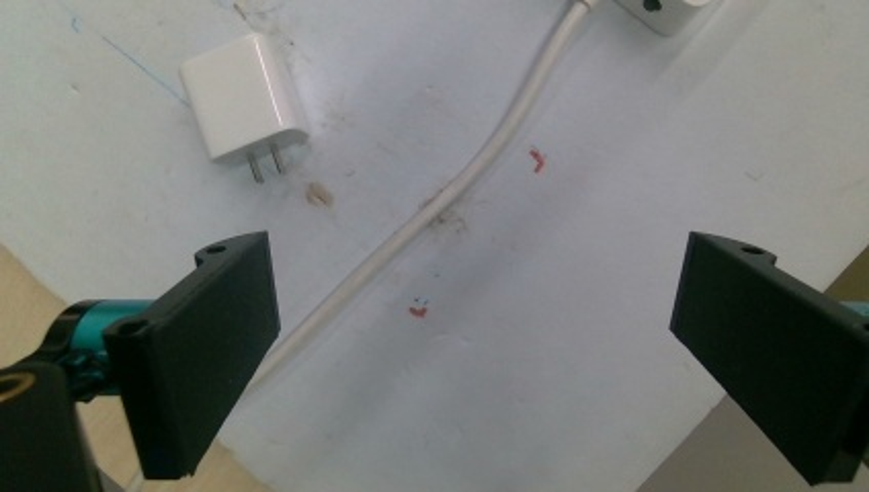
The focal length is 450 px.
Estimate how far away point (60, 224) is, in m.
0.249
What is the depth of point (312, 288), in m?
0.235
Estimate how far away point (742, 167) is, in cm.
21.1
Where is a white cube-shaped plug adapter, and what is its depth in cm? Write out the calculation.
Location: (240, 87)
Edges: (223, 47), (264, 154)
Size in the image = sqrt((264 - 223)^2 + (154 - 47)^2) = 115 px
Real size ≈ 5.1 cm
Depth = focal length * real size / size in the image = 450 * 5.1 / 115 = 20.0 cm
